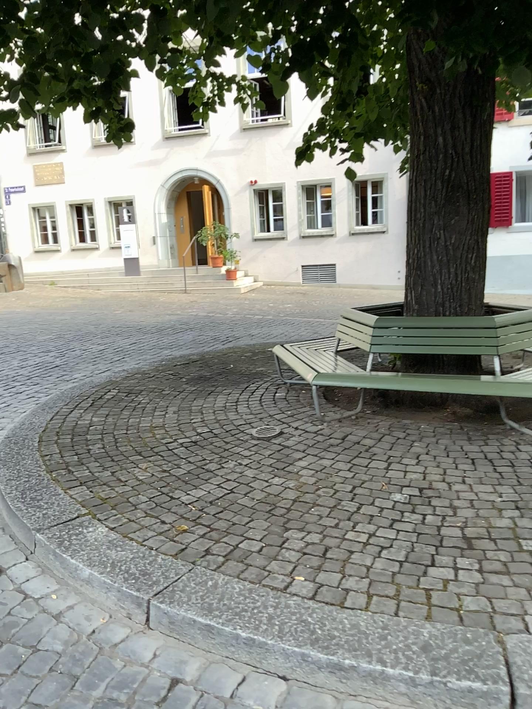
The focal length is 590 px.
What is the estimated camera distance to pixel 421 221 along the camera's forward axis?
4.49 m

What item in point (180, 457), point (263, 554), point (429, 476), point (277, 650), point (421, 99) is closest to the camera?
point (277, 650)

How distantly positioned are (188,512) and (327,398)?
210 centimetres

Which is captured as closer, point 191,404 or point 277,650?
point 277,650

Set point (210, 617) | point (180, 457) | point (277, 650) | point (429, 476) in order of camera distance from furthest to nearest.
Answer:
point (180, 457)
point (429, 476)
point (210, 617)
point (277, 650)

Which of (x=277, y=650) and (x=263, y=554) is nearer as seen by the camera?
(x=277, y=650)

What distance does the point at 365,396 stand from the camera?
4730 millimetres

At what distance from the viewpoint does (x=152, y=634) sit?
6.93 ft

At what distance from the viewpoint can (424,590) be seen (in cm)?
218

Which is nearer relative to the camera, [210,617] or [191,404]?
[210,617]

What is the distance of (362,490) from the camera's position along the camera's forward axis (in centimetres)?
308

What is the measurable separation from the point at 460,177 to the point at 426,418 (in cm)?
179

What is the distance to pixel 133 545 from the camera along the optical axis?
2.55 meters

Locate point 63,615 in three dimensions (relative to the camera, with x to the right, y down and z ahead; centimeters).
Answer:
(-78, 101, 226)

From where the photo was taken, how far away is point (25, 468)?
3.53 metres

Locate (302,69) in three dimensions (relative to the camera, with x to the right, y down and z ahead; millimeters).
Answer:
(265, -2146, 4461)

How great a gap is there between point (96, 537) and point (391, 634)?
1.37 m

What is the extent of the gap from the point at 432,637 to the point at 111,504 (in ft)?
5.65

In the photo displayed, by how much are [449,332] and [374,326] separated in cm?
56

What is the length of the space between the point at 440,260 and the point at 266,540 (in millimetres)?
2762

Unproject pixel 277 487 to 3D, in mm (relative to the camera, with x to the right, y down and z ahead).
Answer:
(54, 728, 3174)

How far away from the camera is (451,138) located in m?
4.30

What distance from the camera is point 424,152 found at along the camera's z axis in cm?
441
